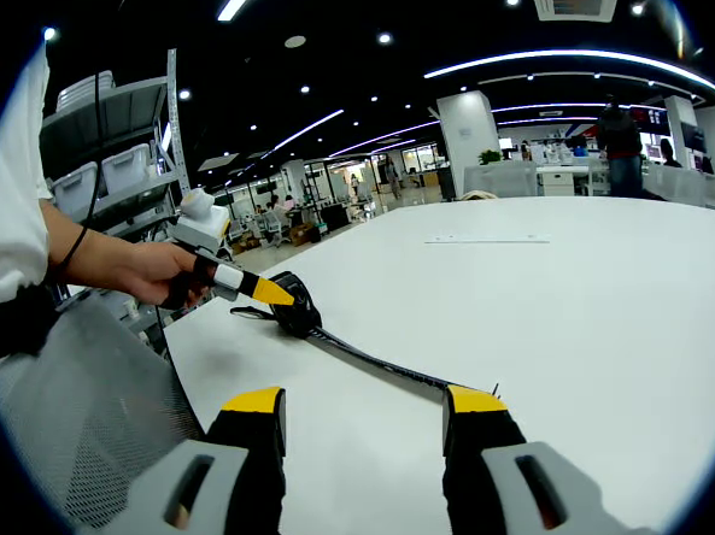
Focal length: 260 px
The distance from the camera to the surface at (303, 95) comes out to 11.8 ft.
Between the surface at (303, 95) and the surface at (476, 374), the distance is 15.4 ft.
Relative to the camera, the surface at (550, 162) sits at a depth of 11.4 ft.
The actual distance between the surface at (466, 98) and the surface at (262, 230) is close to 17.5 ft.
